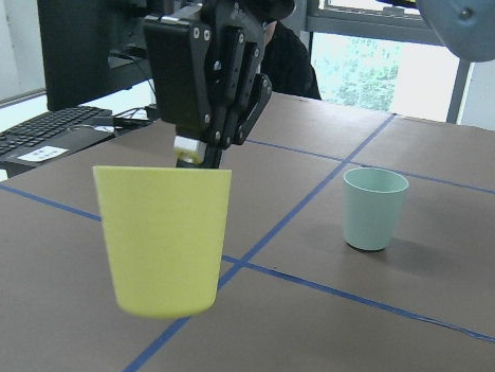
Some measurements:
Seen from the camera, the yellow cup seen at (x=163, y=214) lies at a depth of 28.6 cm.
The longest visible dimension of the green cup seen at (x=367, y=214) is 11.0 cm.
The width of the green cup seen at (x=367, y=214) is 6.9 cm.
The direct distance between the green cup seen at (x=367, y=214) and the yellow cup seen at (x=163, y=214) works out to 35.6 cm.
